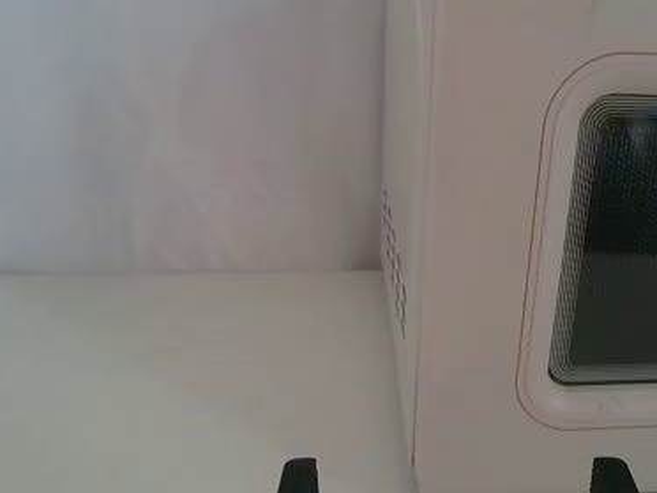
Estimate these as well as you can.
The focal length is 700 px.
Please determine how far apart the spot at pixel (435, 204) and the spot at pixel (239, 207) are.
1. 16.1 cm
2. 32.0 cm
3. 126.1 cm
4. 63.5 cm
2
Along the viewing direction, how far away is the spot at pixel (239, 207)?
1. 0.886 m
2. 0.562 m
2
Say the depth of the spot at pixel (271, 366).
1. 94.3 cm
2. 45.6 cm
2
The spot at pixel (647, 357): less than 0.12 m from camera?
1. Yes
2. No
2
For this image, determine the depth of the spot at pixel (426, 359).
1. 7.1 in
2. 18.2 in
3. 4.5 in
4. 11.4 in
4
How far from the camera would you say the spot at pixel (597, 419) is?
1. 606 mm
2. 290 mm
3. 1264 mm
2
